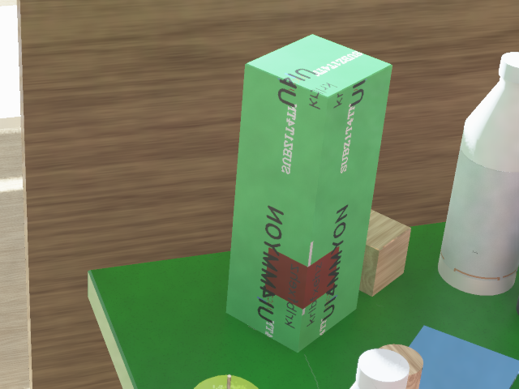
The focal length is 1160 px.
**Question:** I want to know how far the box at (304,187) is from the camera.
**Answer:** Measured from the camera, the box at (304,187) is 32.1 inches away.

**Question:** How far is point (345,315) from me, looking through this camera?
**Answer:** Judging by eye, point (345,315) is 36.4 inches from the camera.

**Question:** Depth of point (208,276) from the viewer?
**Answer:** The distance between the lens and point (208,276) is 37.9 inches.

